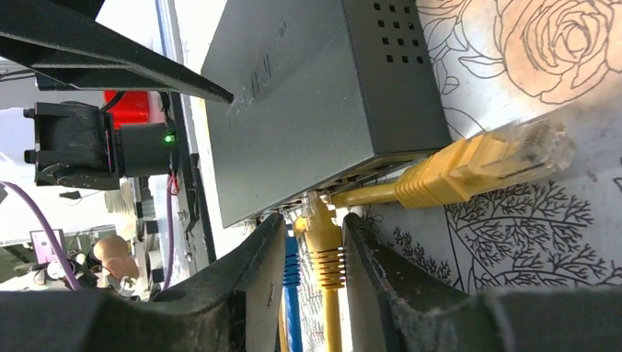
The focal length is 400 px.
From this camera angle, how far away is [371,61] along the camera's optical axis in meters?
0.10

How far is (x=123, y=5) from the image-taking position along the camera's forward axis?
0.66m

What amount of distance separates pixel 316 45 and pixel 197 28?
284 mm

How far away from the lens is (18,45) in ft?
0.49

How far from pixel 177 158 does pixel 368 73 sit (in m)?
0.40

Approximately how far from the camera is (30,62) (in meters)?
0.16

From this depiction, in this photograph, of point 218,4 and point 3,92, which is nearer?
point 218,4

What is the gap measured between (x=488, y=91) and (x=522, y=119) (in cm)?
1.1

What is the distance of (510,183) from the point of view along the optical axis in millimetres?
78

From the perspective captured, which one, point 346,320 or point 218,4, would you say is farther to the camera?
point 218,4

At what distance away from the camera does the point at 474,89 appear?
0.10 metres

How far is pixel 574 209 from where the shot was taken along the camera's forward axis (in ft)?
0.25

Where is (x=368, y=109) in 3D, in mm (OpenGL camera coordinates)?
(14, 16, -95)

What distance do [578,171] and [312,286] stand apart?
13.7cm

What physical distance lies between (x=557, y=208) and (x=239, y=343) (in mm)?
67

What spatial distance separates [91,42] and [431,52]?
0.11 meters

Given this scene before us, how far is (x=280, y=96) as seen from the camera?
0.14 meters

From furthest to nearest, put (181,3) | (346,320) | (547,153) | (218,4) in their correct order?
(181,3), (218,4), (346,320), (547,153)

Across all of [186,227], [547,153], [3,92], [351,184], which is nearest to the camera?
[547,153]

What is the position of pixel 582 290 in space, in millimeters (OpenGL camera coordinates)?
(23, -10, -34)

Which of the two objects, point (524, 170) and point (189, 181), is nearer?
point (524, 170)

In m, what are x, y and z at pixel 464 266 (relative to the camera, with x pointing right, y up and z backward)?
(0.041, -0.024, -0.105)

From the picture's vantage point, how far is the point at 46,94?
686mm
